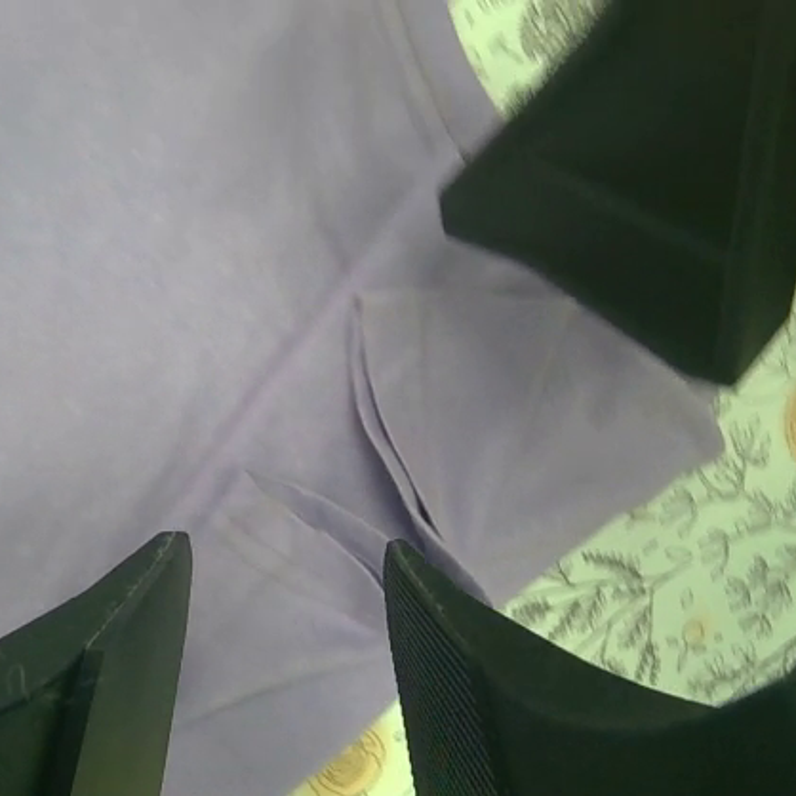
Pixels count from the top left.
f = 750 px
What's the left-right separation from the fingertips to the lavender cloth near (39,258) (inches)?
left: 2.6
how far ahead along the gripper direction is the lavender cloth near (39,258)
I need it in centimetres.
8.9
